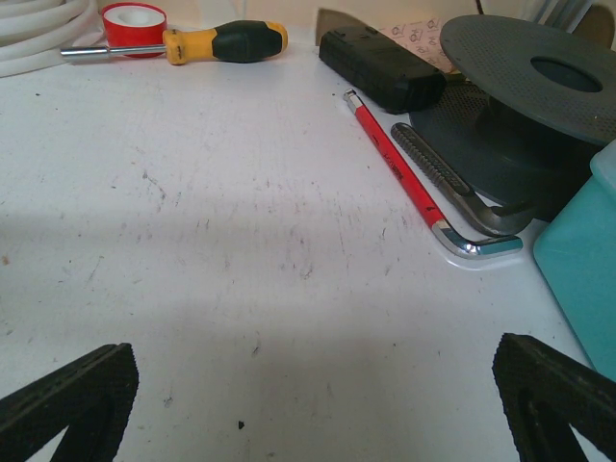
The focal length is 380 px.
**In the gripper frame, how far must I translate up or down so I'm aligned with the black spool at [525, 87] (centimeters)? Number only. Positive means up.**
4.7

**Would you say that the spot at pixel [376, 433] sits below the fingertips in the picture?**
yes

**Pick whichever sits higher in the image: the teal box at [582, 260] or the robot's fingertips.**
the teal box at [582, 260]

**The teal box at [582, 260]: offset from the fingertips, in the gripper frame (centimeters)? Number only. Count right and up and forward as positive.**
[14.3, -2.9, 9.8]

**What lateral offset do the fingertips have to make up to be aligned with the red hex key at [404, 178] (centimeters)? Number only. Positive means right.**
6.3

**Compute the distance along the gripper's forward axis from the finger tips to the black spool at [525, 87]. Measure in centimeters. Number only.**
19.2

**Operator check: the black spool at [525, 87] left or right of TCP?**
right

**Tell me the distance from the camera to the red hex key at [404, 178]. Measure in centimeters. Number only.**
25.3

